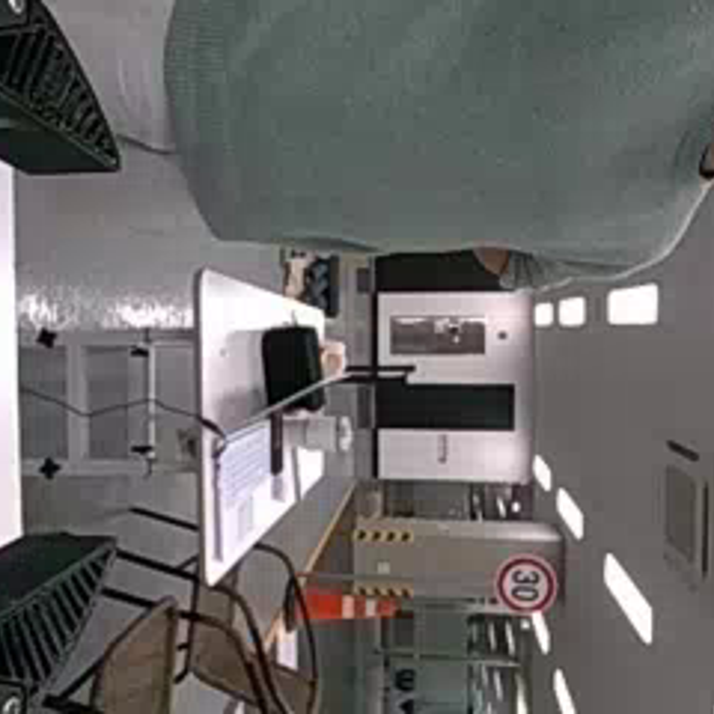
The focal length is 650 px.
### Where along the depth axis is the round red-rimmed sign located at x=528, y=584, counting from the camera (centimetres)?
479.3 centimetres.

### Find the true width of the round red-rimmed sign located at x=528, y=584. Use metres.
0.448 metres.

